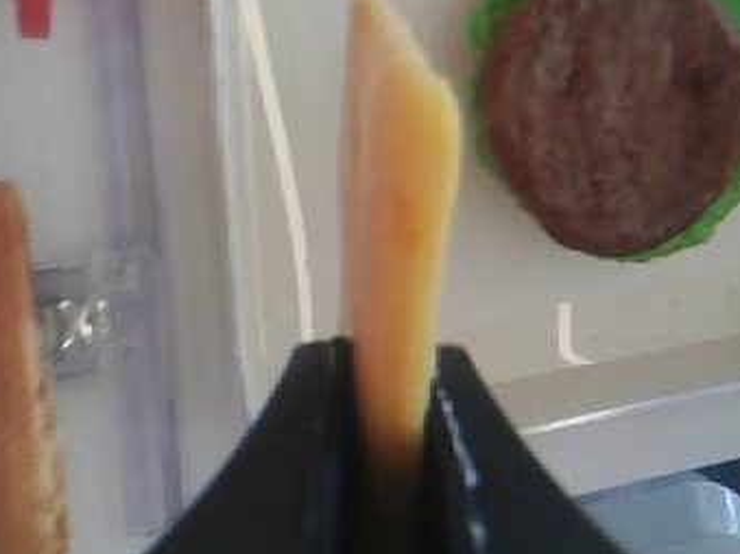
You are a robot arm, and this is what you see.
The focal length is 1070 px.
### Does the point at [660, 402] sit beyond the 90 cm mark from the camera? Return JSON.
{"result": false}

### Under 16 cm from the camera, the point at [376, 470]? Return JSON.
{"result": true}

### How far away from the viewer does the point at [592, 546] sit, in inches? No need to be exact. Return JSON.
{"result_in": 3}

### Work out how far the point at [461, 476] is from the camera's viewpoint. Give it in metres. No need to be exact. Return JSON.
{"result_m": 0.09}

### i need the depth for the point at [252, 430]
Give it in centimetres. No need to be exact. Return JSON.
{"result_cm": 10}

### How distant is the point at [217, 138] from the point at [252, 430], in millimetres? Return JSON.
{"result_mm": 231}

